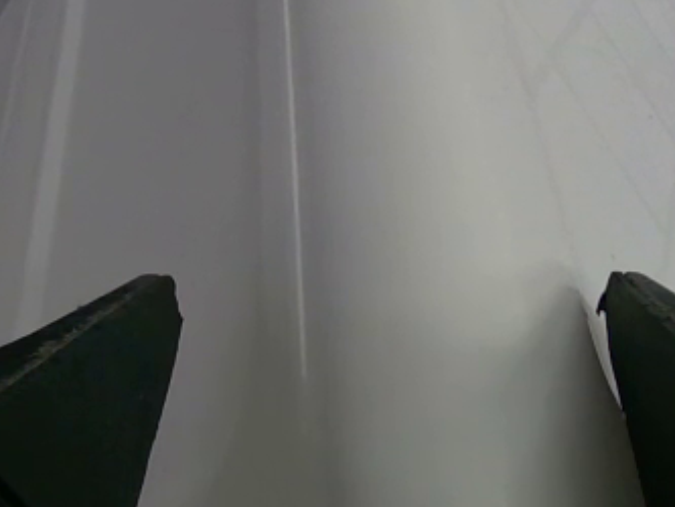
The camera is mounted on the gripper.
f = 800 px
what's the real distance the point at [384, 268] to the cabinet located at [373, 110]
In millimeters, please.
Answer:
approximately 35 mm
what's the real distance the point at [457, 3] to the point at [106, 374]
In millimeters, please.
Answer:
approximately 112 mm
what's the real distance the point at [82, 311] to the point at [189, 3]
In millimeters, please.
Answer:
approximately 137 mm
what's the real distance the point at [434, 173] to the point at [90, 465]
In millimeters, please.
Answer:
approximately 77 mm
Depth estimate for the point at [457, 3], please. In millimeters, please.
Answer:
approximately 178 mm
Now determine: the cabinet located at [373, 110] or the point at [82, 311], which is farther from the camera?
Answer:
the cabinet located at [373, 110]
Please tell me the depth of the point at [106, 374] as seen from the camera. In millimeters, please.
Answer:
approximately 123 mm
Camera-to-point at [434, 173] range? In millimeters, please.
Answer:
approximately 150 mm
